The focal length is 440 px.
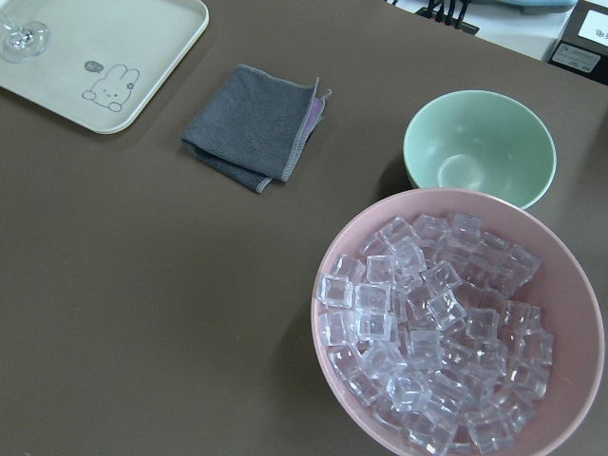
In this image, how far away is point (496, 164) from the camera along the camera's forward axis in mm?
439

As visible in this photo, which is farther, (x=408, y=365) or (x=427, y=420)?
(x=408, y=365)

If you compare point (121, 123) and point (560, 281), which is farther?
point (121, 123)

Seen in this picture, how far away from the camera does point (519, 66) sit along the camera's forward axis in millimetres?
504

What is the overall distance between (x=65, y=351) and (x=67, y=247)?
108mm

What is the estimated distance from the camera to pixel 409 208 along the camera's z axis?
0.363 meters

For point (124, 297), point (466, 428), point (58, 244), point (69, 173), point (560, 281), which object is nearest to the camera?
point (466, 428)

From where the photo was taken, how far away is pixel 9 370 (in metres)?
0.416

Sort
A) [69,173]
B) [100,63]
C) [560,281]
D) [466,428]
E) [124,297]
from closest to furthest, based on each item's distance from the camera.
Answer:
1. [466,428]
2. [560,281]
3. [124,297]
4. [69,173]
5. [100,63]

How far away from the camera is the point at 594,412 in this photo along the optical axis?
363 mm

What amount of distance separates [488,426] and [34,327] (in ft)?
1.363

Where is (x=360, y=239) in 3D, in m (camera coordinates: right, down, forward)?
(0.046, 0.011, 0.363)

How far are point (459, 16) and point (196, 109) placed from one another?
0.390 m

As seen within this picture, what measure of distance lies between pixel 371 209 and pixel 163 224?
23.3cm

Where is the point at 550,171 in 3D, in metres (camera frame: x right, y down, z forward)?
(0.218, -0.049, 0.390)

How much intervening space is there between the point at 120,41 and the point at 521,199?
20.24 inches

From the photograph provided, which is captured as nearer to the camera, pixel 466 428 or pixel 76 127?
pixel 466 428

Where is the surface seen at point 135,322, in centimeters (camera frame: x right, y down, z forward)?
(-16.4, 9.3, 42.5)

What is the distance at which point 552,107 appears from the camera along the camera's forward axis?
480 mm

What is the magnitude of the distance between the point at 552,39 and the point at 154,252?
631 mm

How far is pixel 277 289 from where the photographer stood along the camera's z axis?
1.398 feet

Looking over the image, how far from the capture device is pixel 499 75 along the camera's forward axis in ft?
1.646

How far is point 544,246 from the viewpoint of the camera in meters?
0.334
